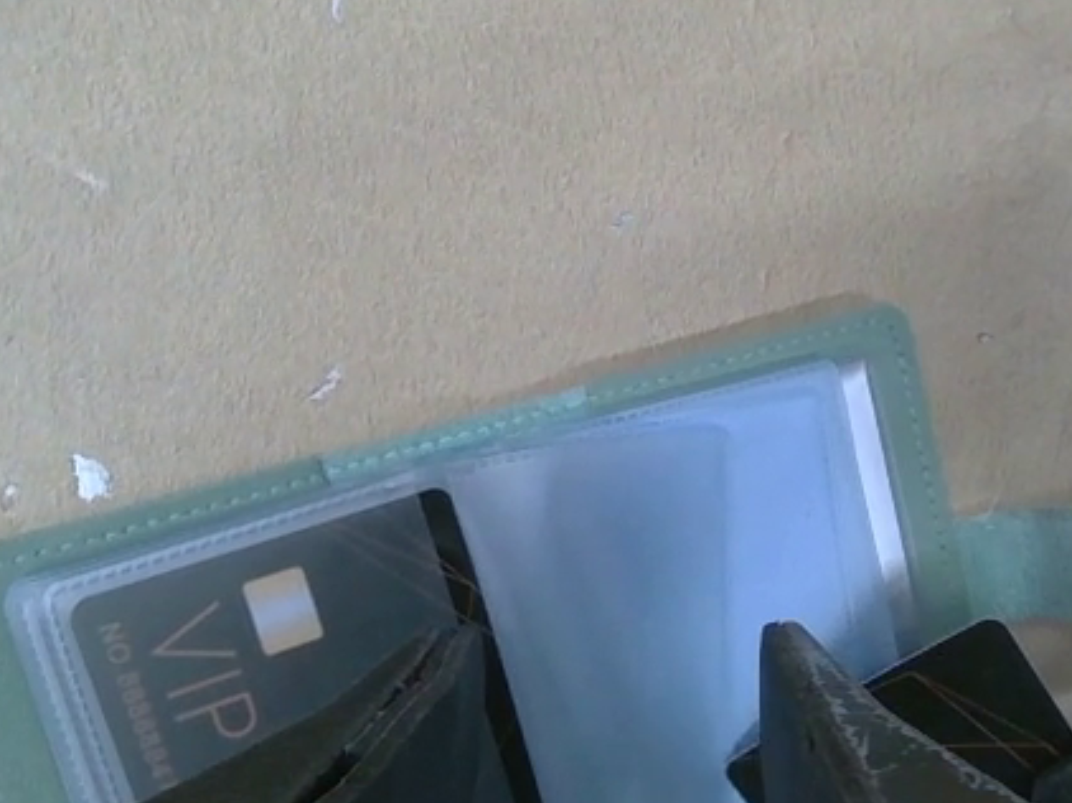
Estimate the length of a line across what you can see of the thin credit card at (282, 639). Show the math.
Real size ≈ 4.9 cm
Edges: (100, 703), (445, 582)
Size in pixels = √((445 − 100)² + (703 − 582)²) = 366 px
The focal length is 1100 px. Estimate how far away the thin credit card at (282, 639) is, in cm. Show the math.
Depth = focal length × real size / size in pixels = 1100 × 4.9 / 366 = 14.7 cm
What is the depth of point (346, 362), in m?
0.172
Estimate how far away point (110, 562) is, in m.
0.150
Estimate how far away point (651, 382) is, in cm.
18.4
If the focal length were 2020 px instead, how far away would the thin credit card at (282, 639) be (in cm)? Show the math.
Depth = focal length × real size / size in pixels = 2020 × 4.9 / 366 = 27.0 cm
